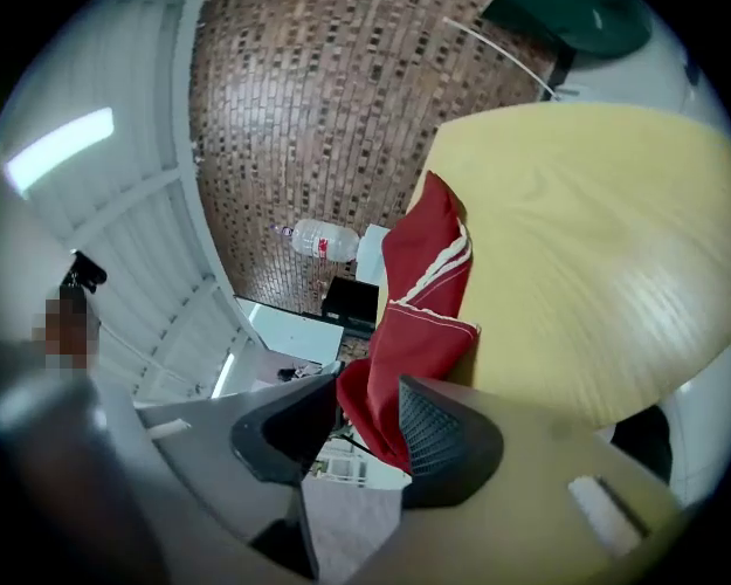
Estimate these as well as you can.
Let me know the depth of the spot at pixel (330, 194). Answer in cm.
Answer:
114.8 cm
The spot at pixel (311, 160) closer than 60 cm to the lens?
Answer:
Nope
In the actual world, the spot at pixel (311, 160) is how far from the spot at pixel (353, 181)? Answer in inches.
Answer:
12.4 in
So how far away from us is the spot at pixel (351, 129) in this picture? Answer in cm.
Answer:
82.4 cm
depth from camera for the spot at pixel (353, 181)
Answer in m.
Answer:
1.068 m
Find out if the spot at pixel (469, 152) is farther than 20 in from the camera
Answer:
Nope
